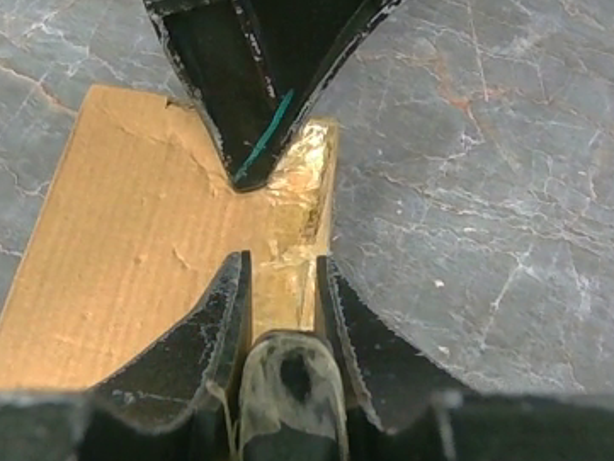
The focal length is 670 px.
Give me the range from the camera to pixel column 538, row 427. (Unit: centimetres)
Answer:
3.6 cm
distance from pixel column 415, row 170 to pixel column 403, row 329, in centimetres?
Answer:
6.9 cm
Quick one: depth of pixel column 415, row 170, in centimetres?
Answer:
28.5 cm
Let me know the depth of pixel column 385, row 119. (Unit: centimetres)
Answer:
29.5 cm
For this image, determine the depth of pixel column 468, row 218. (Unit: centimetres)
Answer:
27.6 cm
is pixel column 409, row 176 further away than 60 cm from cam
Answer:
no
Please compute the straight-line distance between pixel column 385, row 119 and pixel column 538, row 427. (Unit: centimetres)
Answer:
26.7 cm
